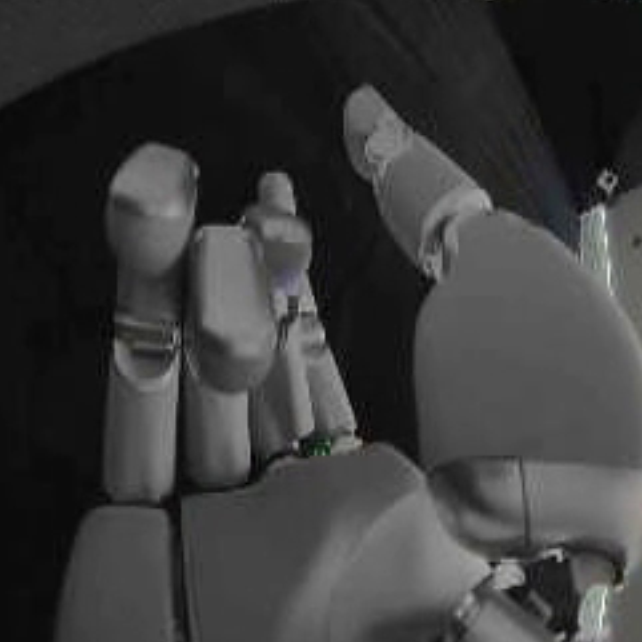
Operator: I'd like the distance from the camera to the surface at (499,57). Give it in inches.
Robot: ~71.5 inches
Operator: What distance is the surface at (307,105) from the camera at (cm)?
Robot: ~86.9 centimeters
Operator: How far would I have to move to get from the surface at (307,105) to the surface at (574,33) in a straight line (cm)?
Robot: ~225.5 centimeters
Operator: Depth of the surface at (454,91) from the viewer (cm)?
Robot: ~141.6 centimeters
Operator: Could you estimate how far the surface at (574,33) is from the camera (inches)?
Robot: ~67.4 inches
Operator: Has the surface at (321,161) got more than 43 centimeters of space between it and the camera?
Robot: Yep
